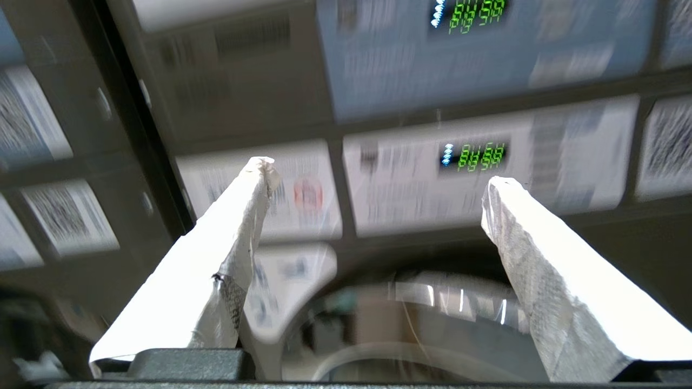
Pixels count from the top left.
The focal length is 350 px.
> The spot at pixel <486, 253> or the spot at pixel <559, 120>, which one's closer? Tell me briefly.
The spot at pixel <559, 120> is nearer.
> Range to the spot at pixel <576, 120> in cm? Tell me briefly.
I'd say 33.8 centimeters.
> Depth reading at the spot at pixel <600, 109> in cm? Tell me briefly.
I'd estimate 33.2 centimeters.
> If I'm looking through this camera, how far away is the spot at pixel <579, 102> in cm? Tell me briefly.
Its depth is about 33.1 centimeters.
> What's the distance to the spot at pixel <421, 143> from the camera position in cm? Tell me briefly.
Somewhere near 36.2 centimeters.
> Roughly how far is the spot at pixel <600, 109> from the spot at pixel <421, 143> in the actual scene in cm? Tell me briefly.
Somewhere around 17.2 centimeters.
